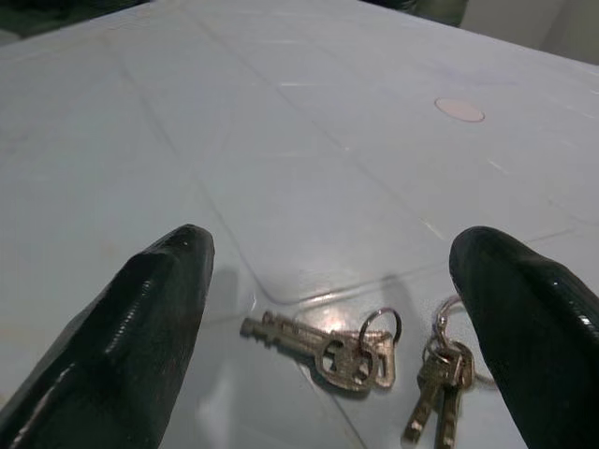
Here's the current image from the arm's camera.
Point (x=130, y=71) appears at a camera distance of 0.31 meters.
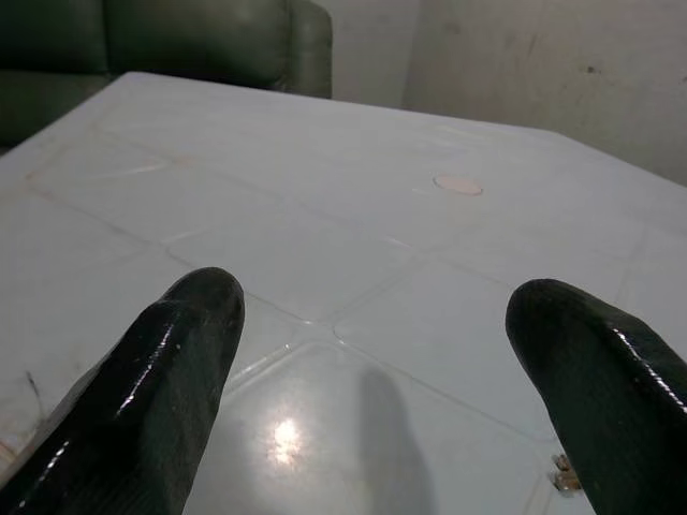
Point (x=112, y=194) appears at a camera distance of 0.29 meters.
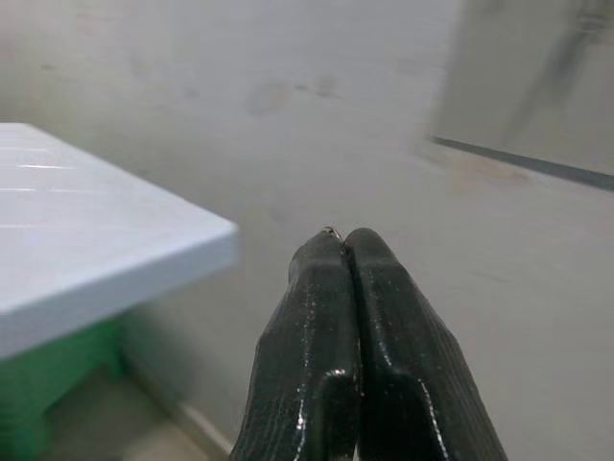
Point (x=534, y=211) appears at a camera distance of 0.36 meters.
